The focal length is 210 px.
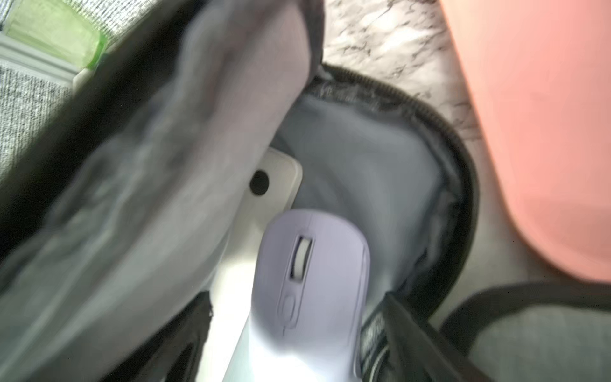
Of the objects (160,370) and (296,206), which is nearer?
(160,370)

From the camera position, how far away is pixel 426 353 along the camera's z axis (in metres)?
0.07

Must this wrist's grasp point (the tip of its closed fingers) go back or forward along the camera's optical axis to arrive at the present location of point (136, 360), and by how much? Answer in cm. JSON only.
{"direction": "back", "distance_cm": 3.5}

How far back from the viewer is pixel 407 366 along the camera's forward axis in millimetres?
80

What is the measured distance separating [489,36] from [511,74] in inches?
0.83

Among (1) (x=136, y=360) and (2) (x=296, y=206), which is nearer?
(1) (x=136, y=360)

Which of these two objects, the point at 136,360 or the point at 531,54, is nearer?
the point at 136,360

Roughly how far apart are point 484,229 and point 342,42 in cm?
13.1

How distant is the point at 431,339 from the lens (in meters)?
0.07

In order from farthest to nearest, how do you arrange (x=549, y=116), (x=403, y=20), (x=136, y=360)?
(x=403, y=20) → (x=549, y=116) → (x=136, y=360)

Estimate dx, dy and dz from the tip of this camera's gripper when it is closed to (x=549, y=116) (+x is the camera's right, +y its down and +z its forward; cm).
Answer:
(10.6, -8.0, -0.4)

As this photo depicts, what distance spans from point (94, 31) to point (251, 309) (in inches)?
16.50

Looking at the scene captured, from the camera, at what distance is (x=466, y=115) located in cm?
10.6

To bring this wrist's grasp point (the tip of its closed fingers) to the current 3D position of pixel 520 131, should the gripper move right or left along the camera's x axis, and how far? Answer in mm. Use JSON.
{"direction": "right", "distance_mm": 97}

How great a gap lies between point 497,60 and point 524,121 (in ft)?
0.10

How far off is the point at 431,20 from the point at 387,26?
2.4 centimetres

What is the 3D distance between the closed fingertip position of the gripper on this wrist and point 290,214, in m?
0.05

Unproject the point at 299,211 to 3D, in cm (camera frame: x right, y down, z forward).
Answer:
(-0.1, 1.2, 12.1)

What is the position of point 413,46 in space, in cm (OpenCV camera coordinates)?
(6.5, -7.5, 12.2)

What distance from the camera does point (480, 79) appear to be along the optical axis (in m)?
0.10

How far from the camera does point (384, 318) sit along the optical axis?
0.10 meters

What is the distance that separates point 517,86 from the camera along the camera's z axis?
9.7 cm

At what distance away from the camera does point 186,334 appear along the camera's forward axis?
0.255 ft

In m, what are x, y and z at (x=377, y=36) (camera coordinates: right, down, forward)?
(0.048, -0.088, 0.133)

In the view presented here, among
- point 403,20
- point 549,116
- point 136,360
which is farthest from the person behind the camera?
point 403,20

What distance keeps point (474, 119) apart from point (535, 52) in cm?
3.3

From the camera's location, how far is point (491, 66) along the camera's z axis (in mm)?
102
